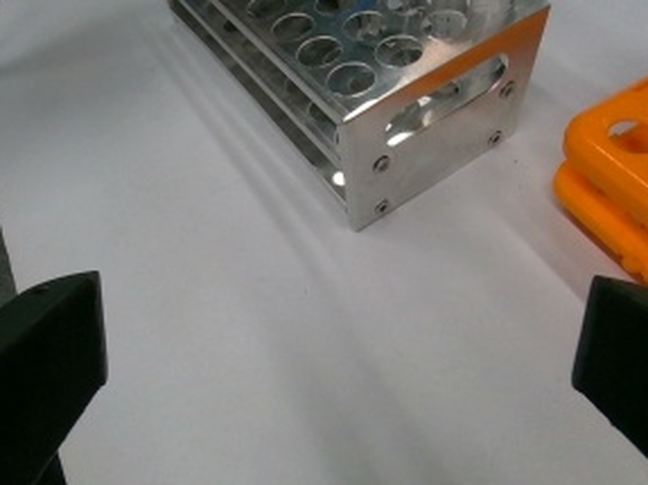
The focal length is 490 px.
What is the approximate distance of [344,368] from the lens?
210 millimetres

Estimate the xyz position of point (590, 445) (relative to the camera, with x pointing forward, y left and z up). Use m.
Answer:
(0.183, -0.096, -0.074)

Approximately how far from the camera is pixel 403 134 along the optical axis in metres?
0.214

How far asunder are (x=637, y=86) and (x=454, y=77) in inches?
2.95

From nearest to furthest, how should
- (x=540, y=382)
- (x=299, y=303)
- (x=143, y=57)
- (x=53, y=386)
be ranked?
(x=53, y=386) → (x=540, y=382) → (x=299, y=303) → (x=143, y=57)

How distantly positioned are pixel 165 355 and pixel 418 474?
0.396 feet

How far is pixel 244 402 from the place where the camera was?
20.7cm

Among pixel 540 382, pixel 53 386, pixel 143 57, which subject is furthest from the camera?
pixel 143 57

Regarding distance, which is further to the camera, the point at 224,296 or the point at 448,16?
the point at 224,296

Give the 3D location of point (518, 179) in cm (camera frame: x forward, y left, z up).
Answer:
(25.0, -9.5, 3.1)

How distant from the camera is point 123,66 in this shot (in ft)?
1.134

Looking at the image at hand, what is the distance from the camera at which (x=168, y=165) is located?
0.946 ft

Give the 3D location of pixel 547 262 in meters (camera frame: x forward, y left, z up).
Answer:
(0.224, -0.098, -0.009)

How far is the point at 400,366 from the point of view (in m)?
0.207

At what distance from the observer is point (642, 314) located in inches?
3.11

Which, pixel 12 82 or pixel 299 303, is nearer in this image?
pixel 299 303

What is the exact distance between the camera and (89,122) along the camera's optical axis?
1.045 feet

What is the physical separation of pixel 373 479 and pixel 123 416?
111 millimetres

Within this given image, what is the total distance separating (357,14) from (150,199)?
0.149m

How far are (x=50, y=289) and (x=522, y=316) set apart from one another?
0.187 m

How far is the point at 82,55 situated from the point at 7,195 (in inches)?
5.19

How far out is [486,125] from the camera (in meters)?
0.244

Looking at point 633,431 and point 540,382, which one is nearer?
point 633,431
